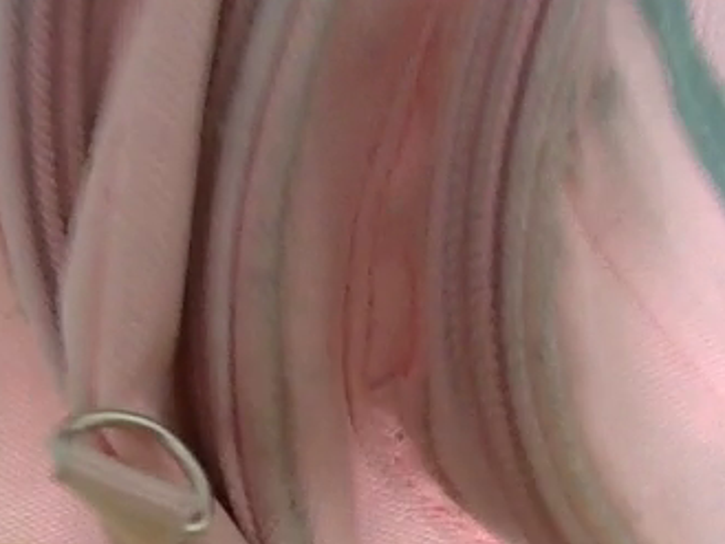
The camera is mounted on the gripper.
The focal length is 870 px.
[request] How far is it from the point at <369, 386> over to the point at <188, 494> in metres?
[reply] Around 0.030 m
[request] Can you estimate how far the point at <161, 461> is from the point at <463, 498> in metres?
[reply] Around 0.047 m
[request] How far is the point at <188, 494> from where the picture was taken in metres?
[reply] Around 0.099 m
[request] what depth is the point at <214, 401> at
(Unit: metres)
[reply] Around 0.104 m
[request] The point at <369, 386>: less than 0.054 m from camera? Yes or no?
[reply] No
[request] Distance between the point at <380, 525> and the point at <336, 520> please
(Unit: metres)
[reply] Around 0.009 m
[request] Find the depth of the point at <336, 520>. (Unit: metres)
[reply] Around 0.114 m
